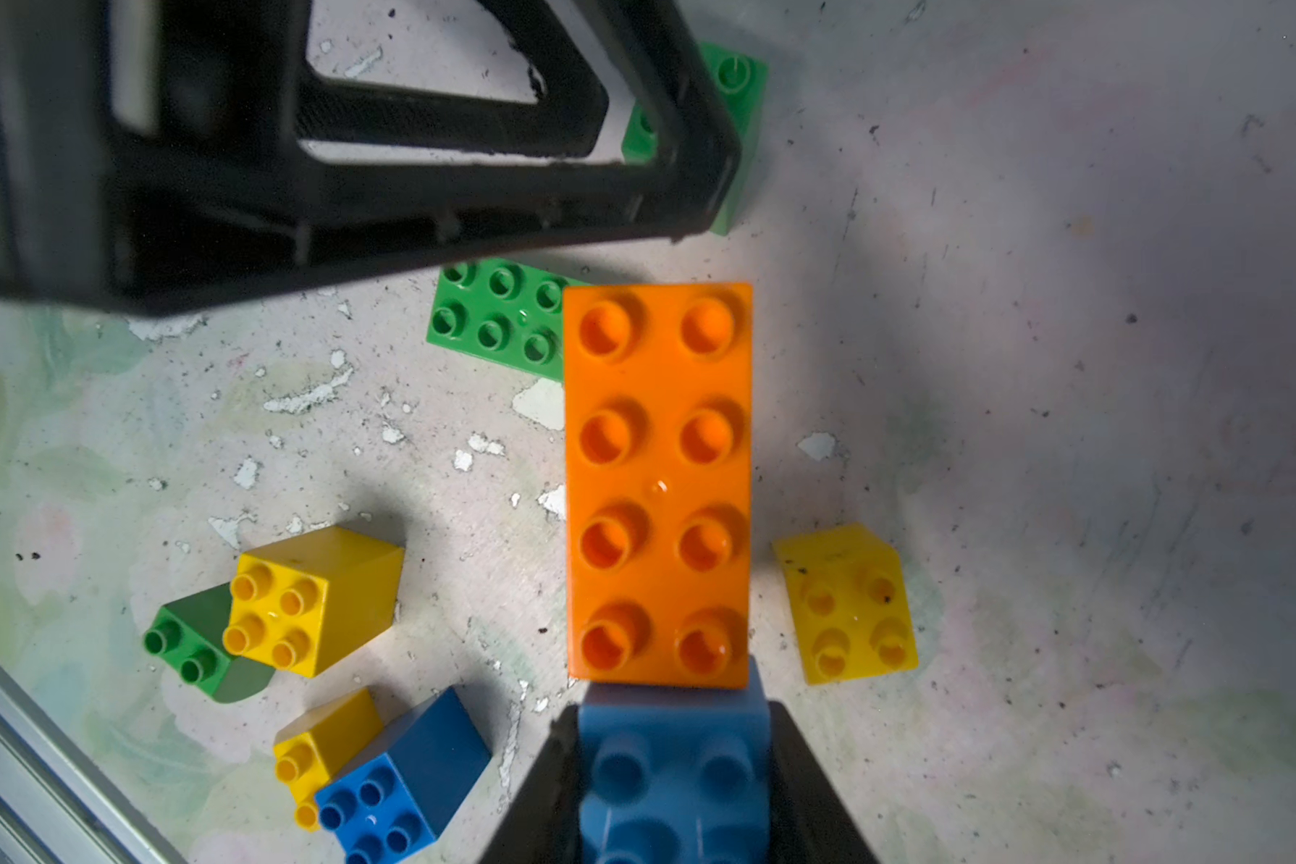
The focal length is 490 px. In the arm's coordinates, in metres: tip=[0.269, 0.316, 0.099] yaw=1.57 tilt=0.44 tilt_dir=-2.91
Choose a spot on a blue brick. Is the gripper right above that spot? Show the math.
Blue brick: pixel (391, 802)
Where the gripper would land: (664, 724)
Error right in the image ≈ -0.093 m
Error up in the image ≈ -0.059 m
Image right, in the arm's axes = (cos(yaw), sin(yaw)) = (cos(1.57), sin(1.57)) = (0.001, 1.000)
Image up, in the arm's axes = (-sin(yaw), cos(yaw)) = (-1.000, 0.001)
Move = error right × image right + error up × image up = -0.093 × (0.001, 1.000) + (-0.059) × (-1.000, 0.001) = (0.059, -0.093) m
New position = tip + move = (0.269, 0.316) + (0.059, -0.093) = (0.328, 0.223) m
Length of the move = √(0.059² + (-0.093)²) = 0.110 m
Lined up (within 0.02 m)? 0.110 ≥ 0.02, so no
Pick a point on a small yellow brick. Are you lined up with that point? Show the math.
Small yellow brick: pixel (845, 581)
Where the gripper would land: (664, 724)
Error right in the image ≈ 0.046 m
Error up in the image ≈ 0.014 m
Image right, in the arm's axes = (cos(yaw), sin(yaw)) = (cos(1.57), sin(1.57)) = (0.001, 1.000)
Image up, in the arm's axes = (-sin(yaw), cos(yaw)) = (-1.000, 0.001)
Move = error right × image right + error up × image up = 0.046 × (0.001, 1.000) + 0.014 × (-1.000, 0.001) = (-0.014, 0.046) m
New position = tip + move = (0.269, 0.316) + (-0.014, 0.046) = (0.255, 0.362) m
Length of the move = √((-0.014)² + 0.046²) = 0.048 m
Lined up (within 0.02 m)? 0.048 ≥ 0.02, so no
